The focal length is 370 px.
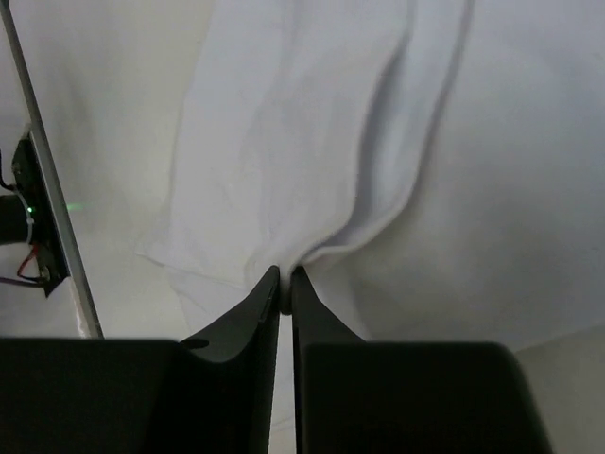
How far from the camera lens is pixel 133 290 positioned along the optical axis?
341 mm

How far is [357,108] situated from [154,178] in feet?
0.632

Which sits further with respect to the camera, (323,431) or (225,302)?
(225,302)

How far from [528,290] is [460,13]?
0.105 meters

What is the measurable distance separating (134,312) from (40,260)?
240 millimetres

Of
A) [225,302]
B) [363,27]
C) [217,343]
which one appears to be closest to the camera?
[217,343]

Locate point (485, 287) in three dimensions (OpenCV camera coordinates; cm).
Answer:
(7.1, 2.1, 14.3)

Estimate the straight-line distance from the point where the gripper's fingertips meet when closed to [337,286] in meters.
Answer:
0.046

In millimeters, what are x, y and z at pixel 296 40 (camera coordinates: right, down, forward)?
(-3, -96, 183)

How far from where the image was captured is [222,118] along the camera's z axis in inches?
9.03

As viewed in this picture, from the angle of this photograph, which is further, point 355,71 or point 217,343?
point 355,71

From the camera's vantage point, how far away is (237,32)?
21.1 cm

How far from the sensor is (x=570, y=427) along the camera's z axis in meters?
0.131

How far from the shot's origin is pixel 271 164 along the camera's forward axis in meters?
0.206

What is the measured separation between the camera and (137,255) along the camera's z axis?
0.326m

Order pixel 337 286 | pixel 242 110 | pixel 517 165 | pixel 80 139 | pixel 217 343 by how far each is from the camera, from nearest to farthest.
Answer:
pixel 217 343, pixel 517 165, pixel 337 286, pixel 242 110, pixel 80 139

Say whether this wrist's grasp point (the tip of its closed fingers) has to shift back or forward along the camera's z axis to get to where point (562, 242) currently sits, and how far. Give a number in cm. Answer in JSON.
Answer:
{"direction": "back", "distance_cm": 2.4}

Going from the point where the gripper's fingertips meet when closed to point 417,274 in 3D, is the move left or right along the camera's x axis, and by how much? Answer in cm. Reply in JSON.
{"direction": "right", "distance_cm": 5.6}

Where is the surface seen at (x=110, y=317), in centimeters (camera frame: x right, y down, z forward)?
(-20.2, 8.9, 38.6)

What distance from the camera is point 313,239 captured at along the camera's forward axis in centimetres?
18.4

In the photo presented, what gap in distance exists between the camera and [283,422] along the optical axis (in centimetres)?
6.2

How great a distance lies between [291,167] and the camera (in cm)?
19.5

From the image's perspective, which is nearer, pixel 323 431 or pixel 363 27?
pixel 323 431

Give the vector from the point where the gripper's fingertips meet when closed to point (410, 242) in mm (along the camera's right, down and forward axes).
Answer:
(53, -12, 11)

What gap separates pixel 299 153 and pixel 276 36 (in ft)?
0.210

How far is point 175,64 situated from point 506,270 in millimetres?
242

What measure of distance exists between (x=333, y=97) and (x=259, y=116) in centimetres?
5.4
